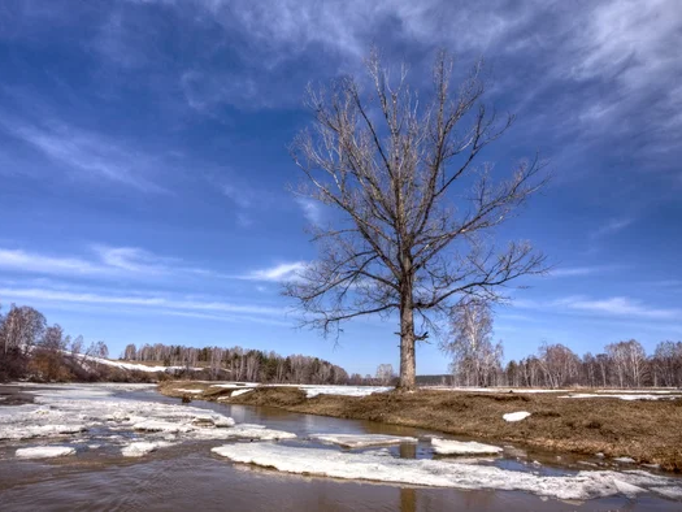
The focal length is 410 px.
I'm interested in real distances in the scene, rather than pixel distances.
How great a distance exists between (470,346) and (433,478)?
44.1m

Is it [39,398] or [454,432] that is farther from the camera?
[39,398]

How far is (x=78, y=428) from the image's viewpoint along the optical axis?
693cm

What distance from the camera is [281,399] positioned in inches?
631

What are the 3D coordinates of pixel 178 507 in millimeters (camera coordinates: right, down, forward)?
(-1149, 1776, 2877)

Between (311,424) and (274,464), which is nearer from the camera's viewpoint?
(274,464)

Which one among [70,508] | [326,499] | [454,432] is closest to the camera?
[70,508]

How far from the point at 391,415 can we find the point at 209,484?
25.5 ft

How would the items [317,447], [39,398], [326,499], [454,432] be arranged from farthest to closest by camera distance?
[39,398]
[454,432]
[317,447]
[326,499]

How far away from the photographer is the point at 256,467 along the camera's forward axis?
173 inches

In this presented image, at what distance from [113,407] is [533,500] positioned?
14272 millimetres

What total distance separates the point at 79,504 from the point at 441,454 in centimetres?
445

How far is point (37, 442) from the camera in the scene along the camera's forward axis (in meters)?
5.49

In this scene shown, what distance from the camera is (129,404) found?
626 inches

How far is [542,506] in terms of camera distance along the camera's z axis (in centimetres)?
338

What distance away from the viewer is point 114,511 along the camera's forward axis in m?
2.72

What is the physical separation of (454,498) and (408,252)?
9.82 metres

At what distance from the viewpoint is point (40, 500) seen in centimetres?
287

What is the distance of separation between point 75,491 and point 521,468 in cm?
468

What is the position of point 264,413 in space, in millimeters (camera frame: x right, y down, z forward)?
(-2425, 4971, 12938)

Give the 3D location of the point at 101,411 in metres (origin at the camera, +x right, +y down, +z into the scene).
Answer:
(-6.98, 4.53, 11.78)

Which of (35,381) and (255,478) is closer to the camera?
(255,478)

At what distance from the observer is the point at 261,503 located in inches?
120
